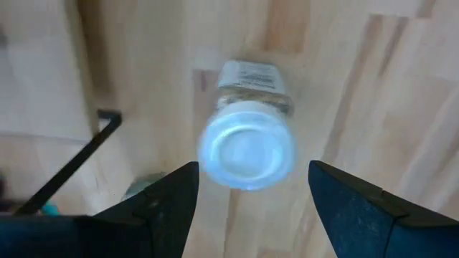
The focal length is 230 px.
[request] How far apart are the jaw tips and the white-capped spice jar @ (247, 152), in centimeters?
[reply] 1.0 centimeters.
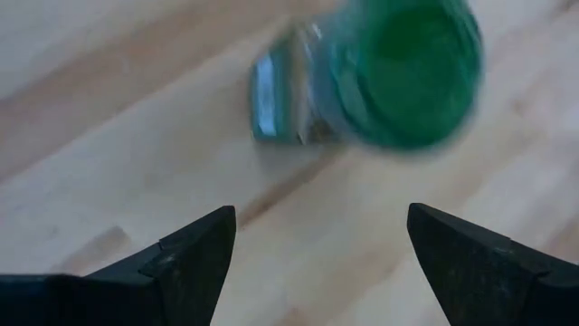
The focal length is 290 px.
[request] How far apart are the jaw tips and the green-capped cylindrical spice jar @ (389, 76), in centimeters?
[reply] 5.9 centimeters.
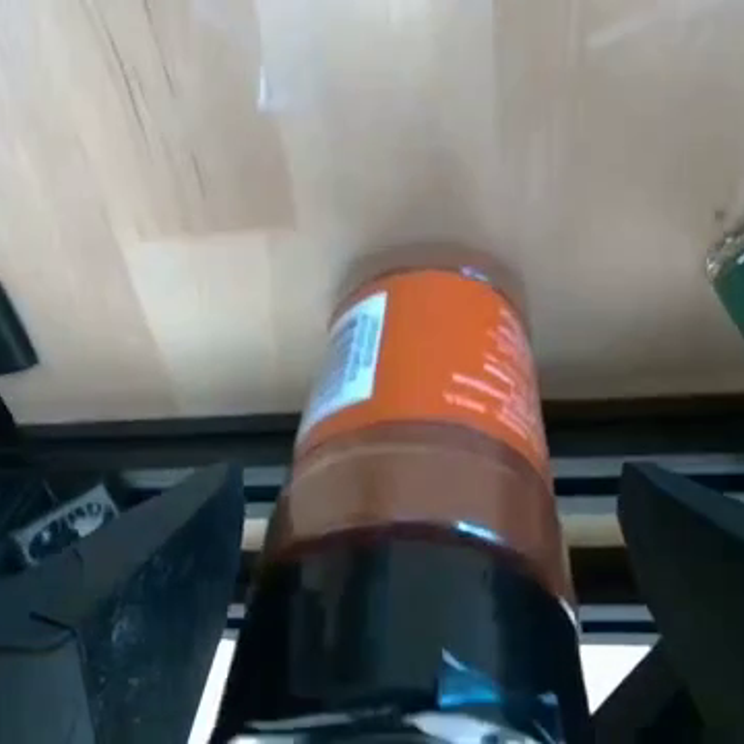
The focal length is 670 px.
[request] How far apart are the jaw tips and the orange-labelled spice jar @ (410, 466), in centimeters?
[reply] 1.4 centimeters.
